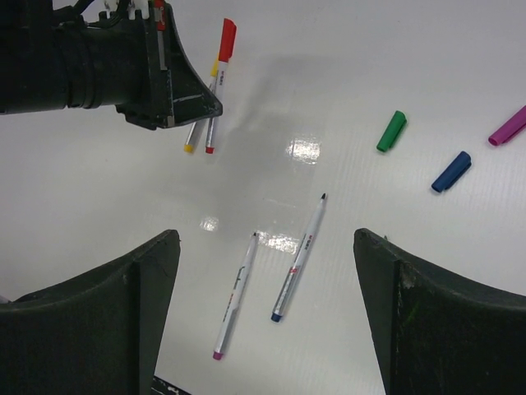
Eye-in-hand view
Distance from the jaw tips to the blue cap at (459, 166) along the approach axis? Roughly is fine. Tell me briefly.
5 inches in the pointing direction.
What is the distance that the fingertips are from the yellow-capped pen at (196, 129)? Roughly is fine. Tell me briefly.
11 inches away.
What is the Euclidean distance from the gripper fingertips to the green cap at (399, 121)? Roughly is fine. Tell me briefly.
9 inches.
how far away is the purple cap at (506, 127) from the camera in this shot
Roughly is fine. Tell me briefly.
I'd say 11 inches.
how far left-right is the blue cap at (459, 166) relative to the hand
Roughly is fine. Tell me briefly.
Roughly 7 inches to the right.
